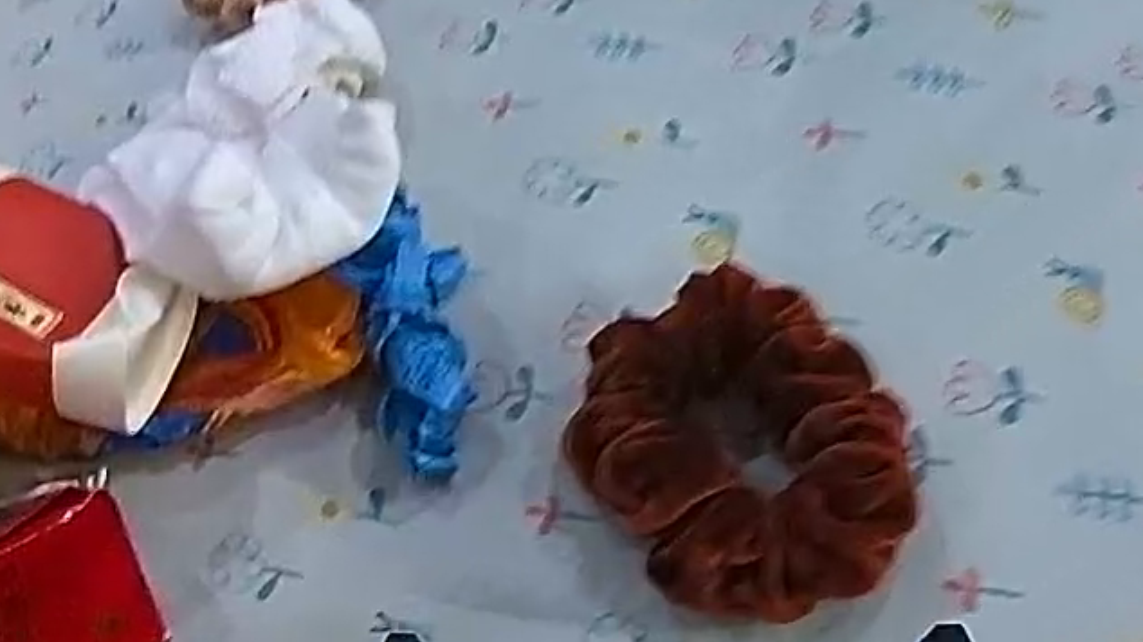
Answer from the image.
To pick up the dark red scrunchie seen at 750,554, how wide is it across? 6.3 cm
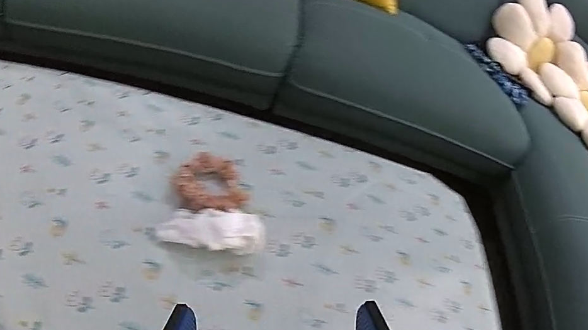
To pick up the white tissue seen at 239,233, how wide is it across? 3.5 cm
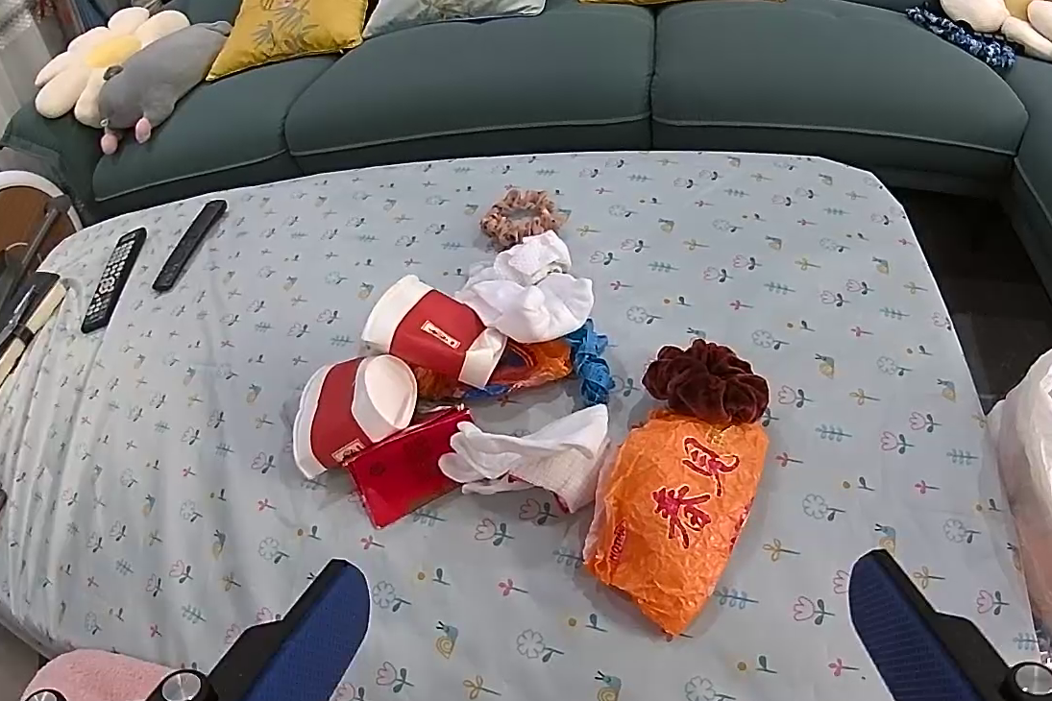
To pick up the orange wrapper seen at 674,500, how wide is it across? 8.2 cm
